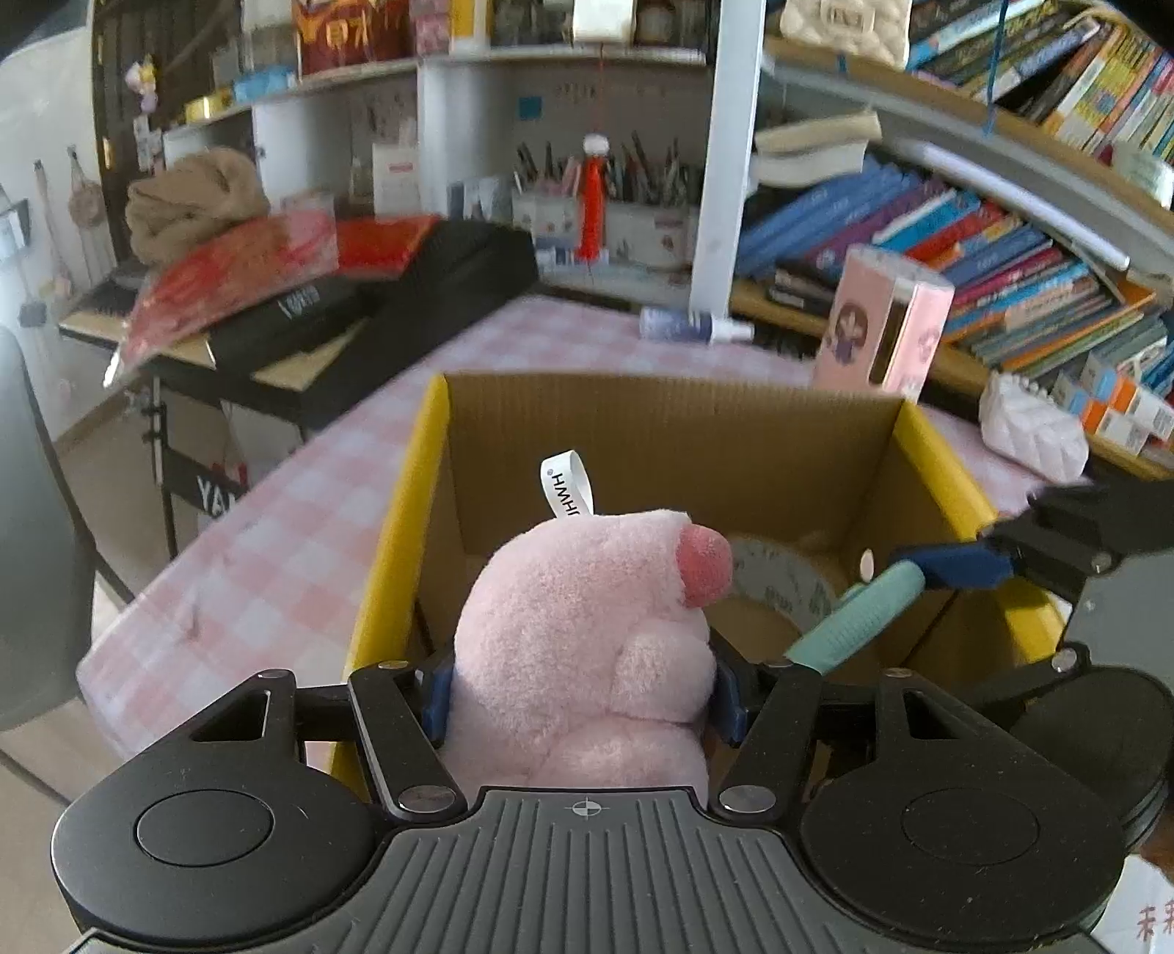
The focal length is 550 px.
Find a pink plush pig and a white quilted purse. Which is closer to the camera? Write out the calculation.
Pink plush pig: pixel (588, 632), depth ≈ 10.7 cm
White quilted purse: pixel (1032, 430), depth ≈ 38.5 cm
Comparison: 10.7 < 38.5
Closer: pink plush pig
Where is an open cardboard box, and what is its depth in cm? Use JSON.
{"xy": [661, 434], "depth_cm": 25.3}
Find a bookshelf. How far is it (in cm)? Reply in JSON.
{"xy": [1028, 243], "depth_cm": 39.7}
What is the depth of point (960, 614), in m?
0.20
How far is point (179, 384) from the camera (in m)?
0.49
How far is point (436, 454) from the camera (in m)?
0.21
